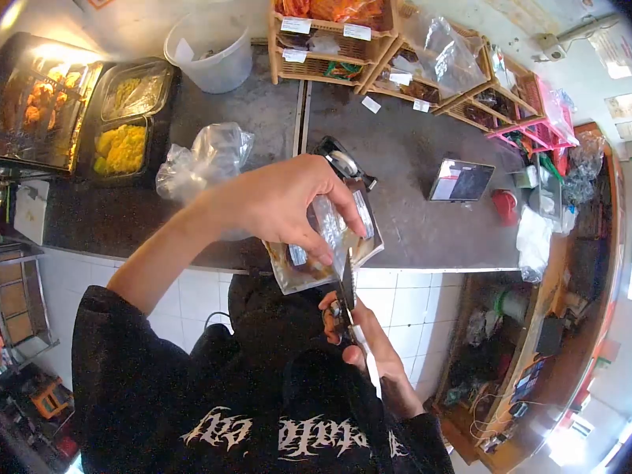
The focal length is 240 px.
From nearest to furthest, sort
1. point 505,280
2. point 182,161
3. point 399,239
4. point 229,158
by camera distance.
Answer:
point 182,161 < point 229,158 < point 399,239 < point 505,280

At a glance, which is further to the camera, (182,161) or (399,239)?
(399,239)

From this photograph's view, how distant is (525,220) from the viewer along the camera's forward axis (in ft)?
2.63

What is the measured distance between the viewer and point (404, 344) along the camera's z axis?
1735 mm

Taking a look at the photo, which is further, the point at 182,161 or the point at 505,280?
the point at 505,280

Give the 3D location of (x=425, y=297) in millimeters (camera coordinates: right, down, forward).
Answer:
(834, 460, 1691)

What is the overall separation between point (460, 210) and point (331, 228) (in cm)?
79.0

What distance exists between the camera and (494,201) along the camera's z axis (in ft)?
2.69

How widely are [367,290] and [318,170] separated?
5.182ft

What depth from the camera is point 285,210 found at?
189 mm

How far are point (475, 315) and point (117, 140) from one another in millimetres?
2332

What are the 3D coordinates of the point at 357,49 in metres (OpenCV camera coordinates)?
(0.124, -0.565, 0.567)

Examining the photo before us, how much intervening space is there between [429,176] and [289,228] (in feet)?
2.45

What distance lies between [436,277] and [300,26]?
178.0 centimetres

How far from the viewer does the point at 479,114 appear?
760 millimetres

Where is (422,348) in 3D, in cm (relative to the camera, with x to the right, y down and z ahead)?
(88.1, 91.9, 172.5)

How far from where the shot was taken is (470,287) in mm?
1580

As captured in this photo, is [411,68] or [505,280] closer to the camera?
[411,68]

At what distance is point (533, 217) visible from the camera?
79.2 centimetres

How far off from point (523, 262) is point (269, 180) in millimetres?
1243

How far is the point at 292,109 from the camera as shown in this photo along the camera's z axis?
0.69 metres

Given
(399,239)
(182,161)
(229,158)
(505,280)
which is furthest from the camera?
(505,280)

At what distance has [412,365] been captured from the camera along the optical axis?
1758mm
